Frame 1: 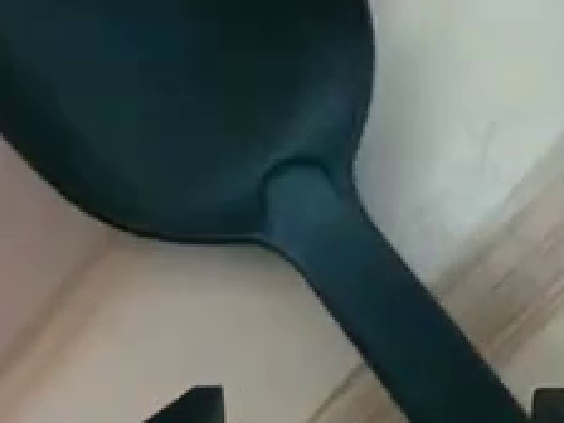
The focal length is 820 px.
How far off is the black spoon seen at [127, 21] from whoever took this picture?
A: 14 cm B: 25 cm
A: 14 cm

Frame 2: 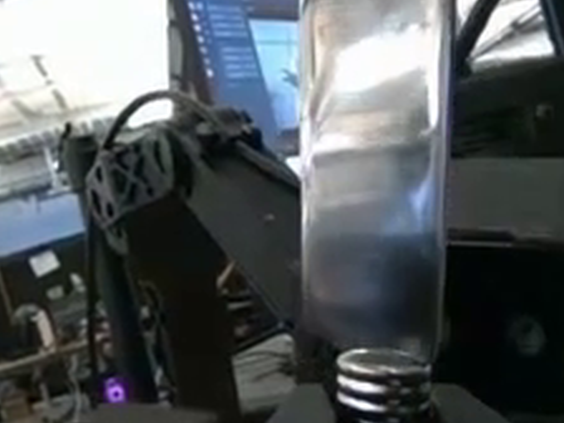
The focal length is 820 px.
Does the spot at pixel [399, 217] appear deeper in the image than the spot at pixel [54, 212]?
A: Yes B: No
B: No

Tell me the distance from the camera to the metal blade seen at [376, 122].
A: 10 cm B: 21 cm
A: 10 cm

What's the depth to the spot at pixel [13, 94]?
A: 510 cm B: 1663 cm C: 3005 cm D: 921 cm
A: 510 cm

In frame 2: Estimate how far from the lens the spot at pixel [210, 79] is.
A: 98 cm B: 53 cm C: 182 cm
A: 98 cm

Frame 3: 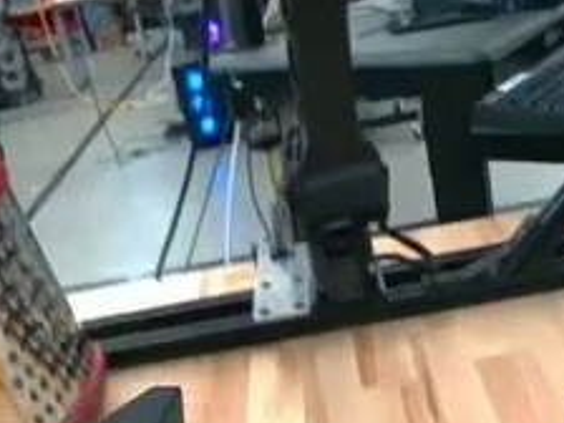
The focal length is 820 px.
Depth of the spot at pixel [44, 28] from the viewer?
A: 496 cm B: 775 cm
A: 496 cm

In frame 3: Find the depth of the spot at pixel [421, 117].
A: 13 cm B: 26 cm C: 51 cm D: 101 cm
D: 101 cm

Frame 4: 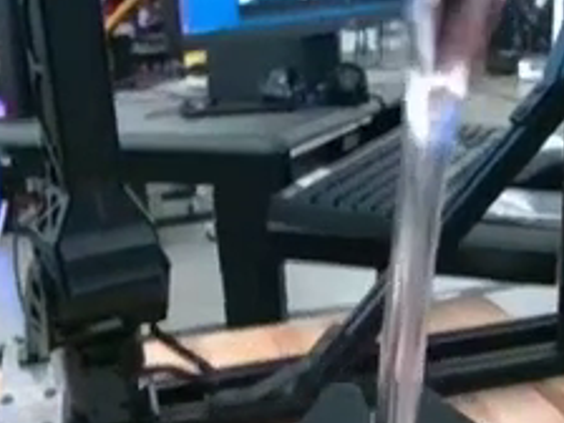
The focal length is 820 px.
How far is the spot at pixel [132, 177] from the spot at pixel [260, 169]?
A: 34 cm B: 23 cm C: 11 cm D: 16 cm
D: 16 cm

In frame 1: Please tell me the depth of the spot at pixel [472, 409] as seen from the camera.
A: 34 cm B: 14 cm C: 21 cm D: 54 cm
B: 14 cm

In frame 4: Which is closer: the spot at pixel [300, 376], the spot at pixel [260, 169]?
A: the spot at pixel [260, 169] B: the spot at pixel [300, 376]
B: the spot at pixel [300, 376]

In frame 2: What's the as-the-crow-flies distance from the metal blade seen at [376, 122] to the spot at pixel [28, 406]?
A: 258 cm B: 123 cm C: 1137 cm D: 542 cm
D: 542 cm

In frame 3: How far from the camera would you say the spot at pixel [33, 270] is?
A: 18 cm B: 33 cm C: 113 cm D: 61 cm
D: 61 cm

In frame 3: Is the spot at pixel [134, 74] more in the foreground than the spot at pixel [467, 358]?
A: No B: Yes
A: No

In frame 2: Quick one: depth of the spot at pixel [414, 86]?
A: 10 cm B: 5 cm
A: 10 cm

